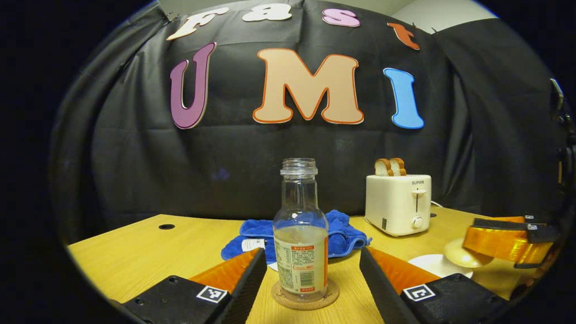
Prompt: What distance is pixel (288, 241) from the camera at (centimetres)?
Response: about 15.0 cm

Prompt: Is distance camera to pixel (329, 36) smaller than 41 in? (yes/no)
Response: yes

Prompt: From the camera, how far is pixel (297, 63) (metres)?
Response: about 0.511 m

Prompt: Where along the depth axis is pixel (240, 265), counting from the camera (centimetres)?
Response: about 11.0 cm

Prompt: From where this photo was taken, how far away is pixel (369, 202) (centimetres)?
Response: about 46.5 cm

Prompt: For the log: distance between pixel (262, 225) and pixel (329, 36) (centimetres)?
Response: about 76.3 cm

